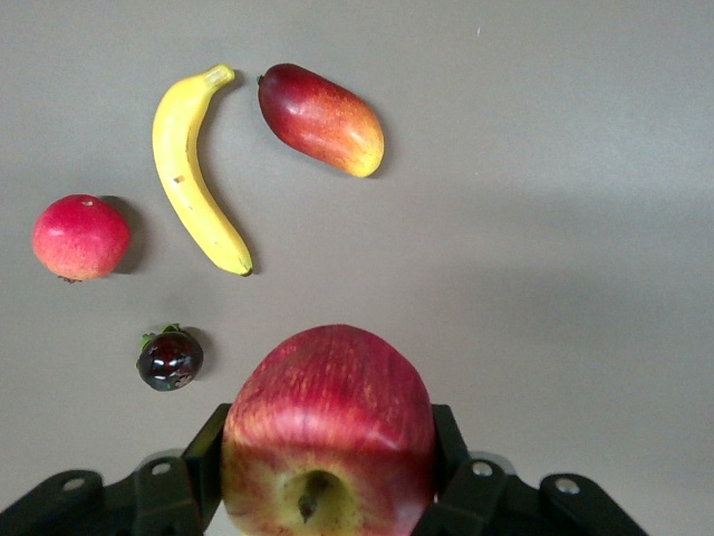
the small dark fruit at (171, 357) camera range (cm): 42.4
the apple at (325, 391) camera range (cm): 12.6
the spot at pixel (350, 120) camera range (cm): 35.4
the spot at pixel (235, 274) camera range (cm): 44.4
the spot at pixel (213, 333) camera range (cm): 46.1
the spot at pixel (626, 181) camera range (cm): 39.5
